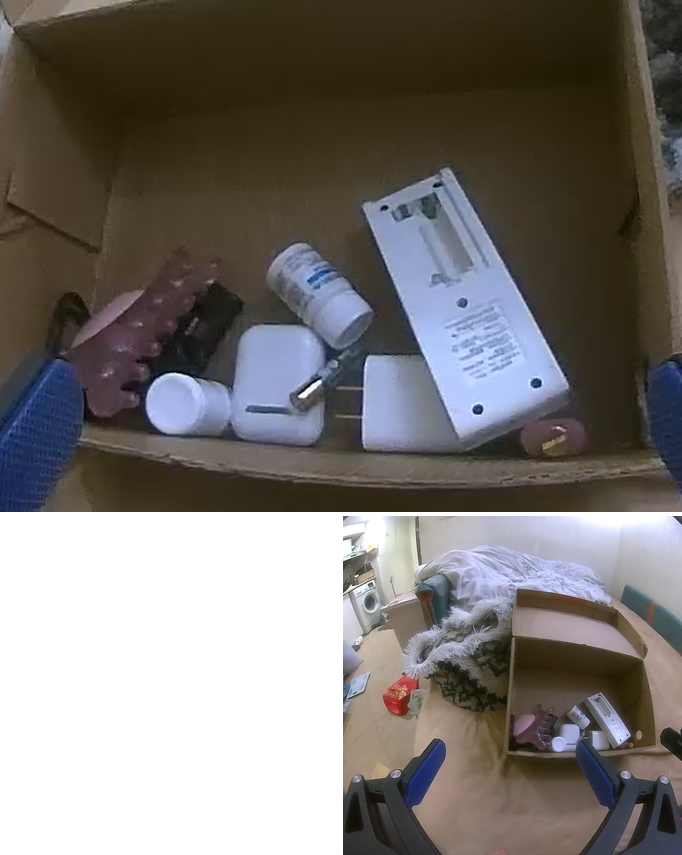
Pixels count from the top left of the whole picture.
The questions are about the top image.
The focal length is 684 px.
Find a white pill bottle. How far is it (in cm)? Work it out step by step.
Position in the image: (318, 289)
Edge pixels: (278, 254), (360, 336)
Size in the image = √((360 − 278)² + (336 − 254)²) = 116 px
True size ≈ 5.2 cm
Depth = focal length × true size ÷ size in the image = 684 × 5.2 ÷ 116 = 30.7 cm
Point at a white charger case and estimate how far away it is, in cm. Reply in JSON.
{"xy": [275, 382], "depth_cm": 28.7}
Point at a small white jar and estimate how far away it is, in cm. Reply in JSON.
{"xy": [186, 403], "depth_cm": 26.6}
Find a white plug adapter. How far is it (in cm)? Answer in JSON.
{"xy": [408, 403], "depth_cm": 26.4}
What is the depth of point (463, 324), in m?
0.255
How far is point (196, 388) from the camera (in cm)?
27.0
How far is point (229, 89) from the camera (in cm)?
34.9
